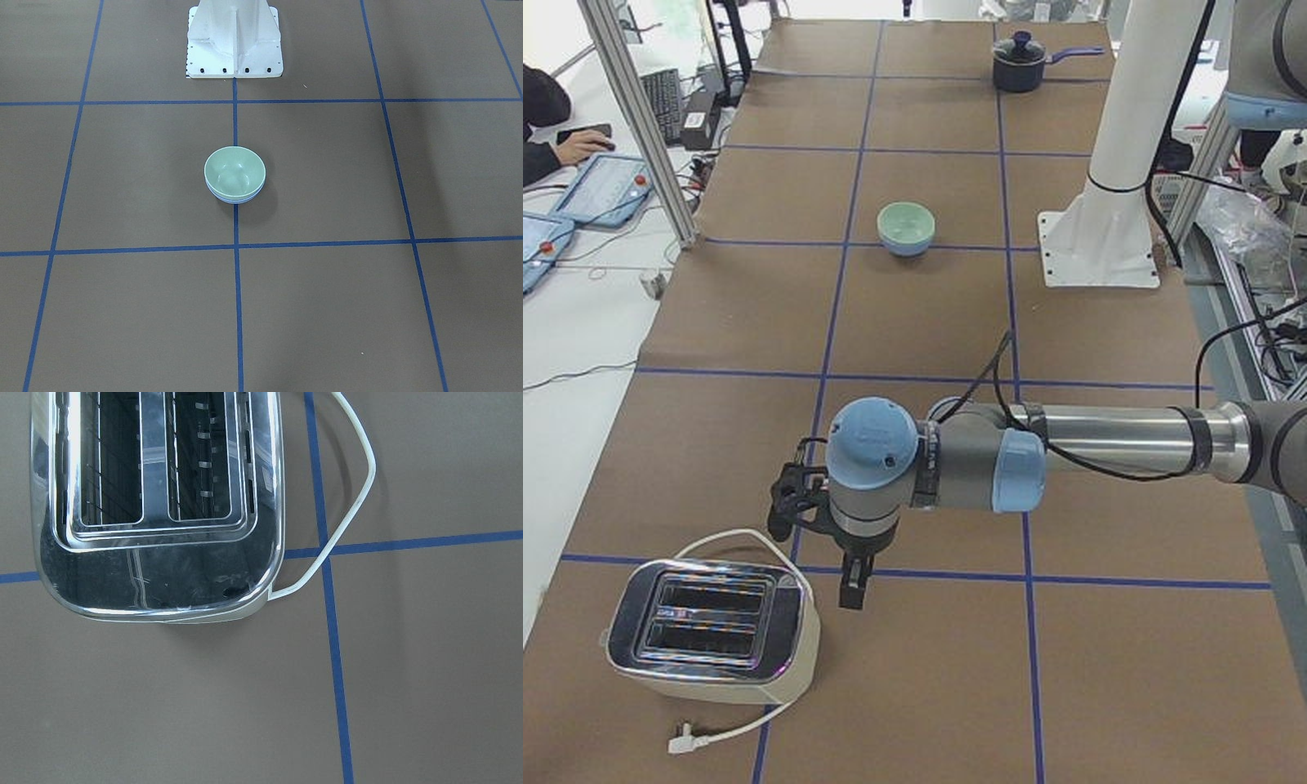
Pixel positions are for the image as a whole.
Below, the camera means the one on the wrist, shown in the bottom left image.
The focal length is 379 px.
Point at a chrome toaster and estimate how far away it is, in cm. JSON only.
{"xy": [156, 498], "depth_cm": 22.4}
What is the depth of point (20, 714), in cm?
39.4
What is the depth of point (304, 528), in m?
0.411
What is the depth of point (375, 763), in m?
0.386
